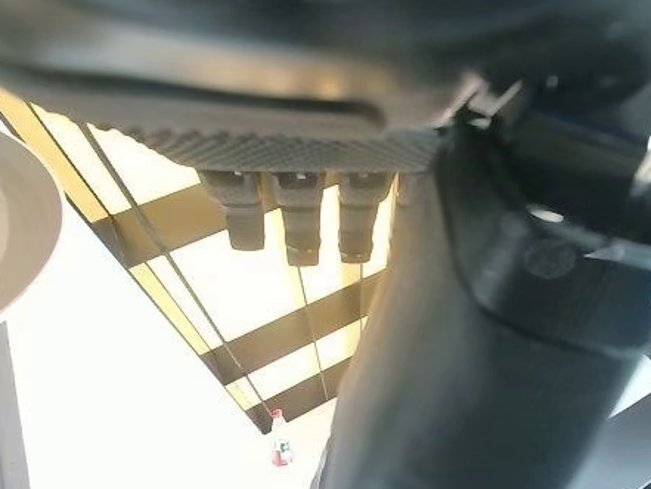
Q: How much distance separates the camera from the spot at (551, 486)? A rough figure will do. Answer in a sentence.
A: The spot at (551, 486) sits 60 mm from the camera.
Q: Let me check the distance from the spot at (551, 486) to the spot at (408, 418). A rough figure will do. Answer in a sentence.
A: A straight line from the spot at (551, 486) to the spot at (408, 418) would be 23 mm long.
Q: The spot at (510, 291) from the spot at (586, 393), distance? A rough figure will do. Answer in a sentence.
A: The real-world distance between the spot at (510, 291) and the spot at (586, 393) is approximately 17 mm.
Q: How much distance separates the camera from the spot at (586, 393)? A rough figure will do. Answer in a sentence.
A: The camera is separated from the spot at (586, 393) by 53 mm.
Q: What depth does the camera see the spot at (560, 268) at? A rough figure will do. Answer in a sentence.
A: From the viewpoint of this photo, the spot at (560, 268) is 50 mm away.
